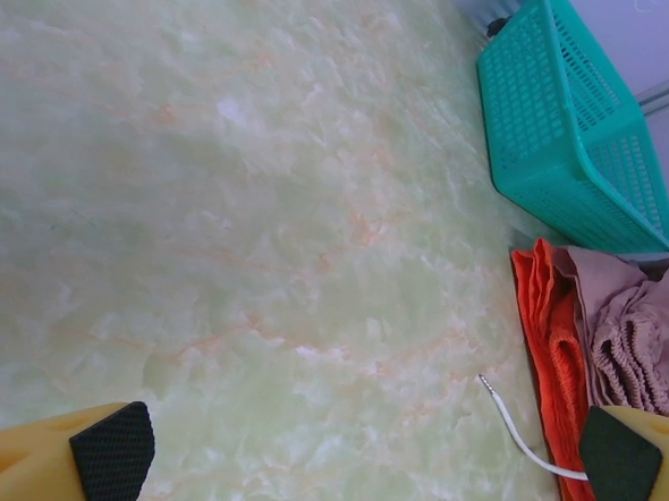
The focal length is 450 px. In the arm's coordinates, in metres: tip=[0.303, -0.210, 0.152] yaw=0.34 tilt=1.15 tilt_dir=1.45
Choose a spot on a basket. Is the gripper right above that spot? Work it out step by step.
Basket: at (575, 137)
Where the gripper would land: (136, 429)
Error right in the image ≈ 0.275 m
Error up in the image ≈ 0.254 m
Image right, in the arm's axes = (cos(yaw), sin(yaw)) = (cos(0.34), sin(0.34)) = (0.943, 0.333)
Image up, in the arm's axes = (-sin(yaw), cos(yaw)) = (-0.333, 0.943)
Move = error right * image right + error up * image up = 0.275 * (0.943, 0.333) + 0.254 * (-0.333, 0.943) = (0.175, 0.331) m
Target = tip + move = (0.303, -0.210) + (0.175, 0.331) = (0.478, 0.121) m
Length of the move = sqrt(0.175^2 + 0.331^2) = 0.374 m
Lined up (within 0.02 m)? 0.374 >= 0.02, so no
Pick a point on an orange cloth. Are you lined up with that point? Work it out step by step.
Orange cloth: at (553, 329)
Where the gripper would land: (136, 429)
Error right in the image ≈ 0.347 m
Error up in the image ≈ 0.112 m
Image right, in the arm's axes = (cos(yaw), sin(yaw)) = (cos(0.34), sin(0.34)) = (0.943, 0.333)
Image up, in the arm's axes = (-sin(yaw), cos(yaw)) = (-0.333, 0.943)
Move = error right * image right + error up * image up = 0.347 * (0.943, 0.333) + 0.112 * (-0.333, 0.943) = (0.290, 0.221) m
Target = tip + move = (0.303, -0.210) + (0.290, 0.221) = (0.593, 0.011) m
Length of the move = sqrt(0.290^2 + 0.221^2) = 0.365 m
Lined up (within 0.02 m)? 0.365 >= 0.02, so no
